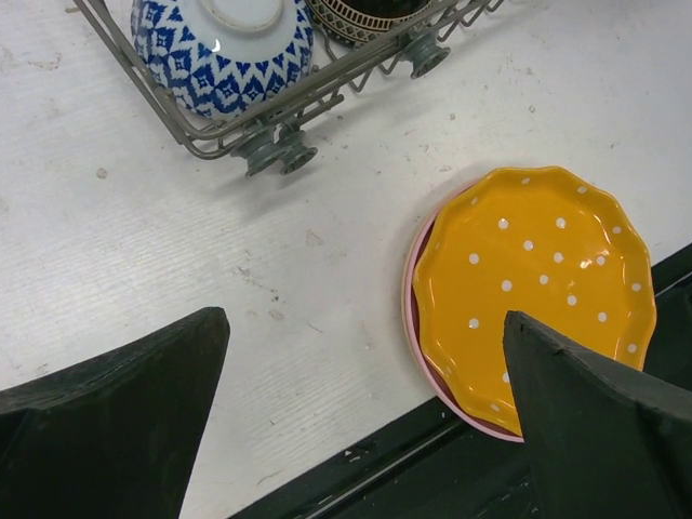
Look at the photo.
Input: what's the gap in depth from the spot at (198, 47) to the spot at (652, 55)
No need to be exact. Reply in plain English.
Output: Around 6 inches deeper.
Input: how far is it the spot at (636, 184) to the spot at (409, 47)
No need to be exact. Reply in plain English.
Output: 11 inches or so.
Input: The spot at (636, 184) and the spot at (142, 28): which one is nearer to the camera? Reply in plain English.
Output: The spot at (142, 28) sits closer.
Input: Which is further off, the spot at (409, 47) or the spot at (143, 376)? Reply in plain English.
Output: The spot at (409, 47), it's more distant.
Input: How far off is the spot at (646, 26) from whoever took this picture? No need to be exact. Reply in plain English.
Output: The spot at (646, 26) sits about 17 inches away.
